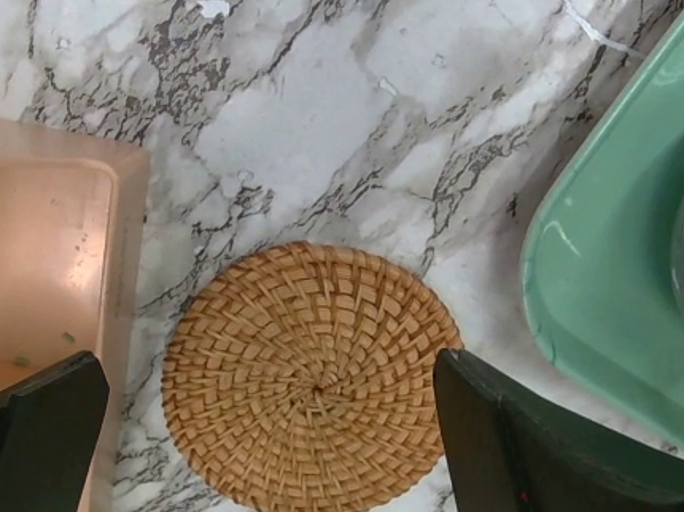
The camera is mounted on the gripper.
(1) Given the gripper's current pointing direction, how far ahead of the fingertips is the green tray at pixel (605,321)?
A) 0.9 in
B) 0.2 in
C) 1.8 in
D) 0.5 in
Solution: C
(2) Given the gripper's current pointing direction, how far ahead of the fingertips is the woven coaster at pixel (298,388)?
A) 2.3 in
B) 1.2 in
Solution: B
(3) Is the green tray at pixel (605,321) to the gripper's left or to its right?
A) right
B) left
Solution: A
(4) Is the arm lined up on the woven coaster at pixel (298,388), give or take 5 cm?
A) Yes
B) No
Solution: B
